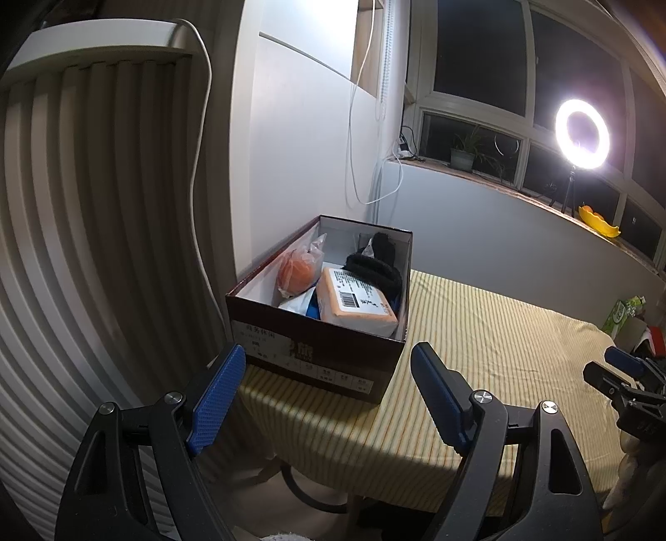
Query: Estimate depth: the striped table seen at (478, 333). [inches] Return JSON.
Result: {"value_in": 14.6}
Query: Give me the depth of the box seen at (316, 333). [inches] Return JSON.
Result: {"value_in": 9.2}
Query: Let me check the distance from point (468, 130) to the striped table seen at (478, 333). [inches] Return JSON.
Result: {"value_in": 52.8}
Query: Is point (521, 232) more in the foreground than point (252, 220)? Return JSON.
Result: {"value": false}
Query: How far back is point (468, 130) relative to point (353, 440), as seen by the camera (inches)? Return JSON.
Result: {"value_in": 36.4}
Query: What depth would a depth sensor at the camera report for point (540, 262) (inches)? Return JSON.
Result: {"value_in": 26.2}
